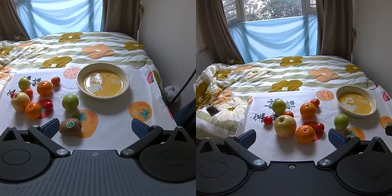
Q1. Give the depth of the point at (148, 60) relative to the camera.
A1. 85.5 cm, roughly.

Q2. Compute the depth of the cream bowl at (125, 78) in camera coordinates.
A2. It's about 43.3 cm away.

Q3. From this vantage point, how far off is the white printed cloth at (108, 132)?
A3. Around 31.9 cm.

Q4. Depth to the kiwi at (70, 126), please.
A4. 29.2 cm.

Q5. What is the distance between the camera and the point at (81, 134)?
A5. Looks like 31.3 cm.

Q6. Does the point at (110, 36) lie farther from the camera than the point at (129, 104)?
A6. Yep

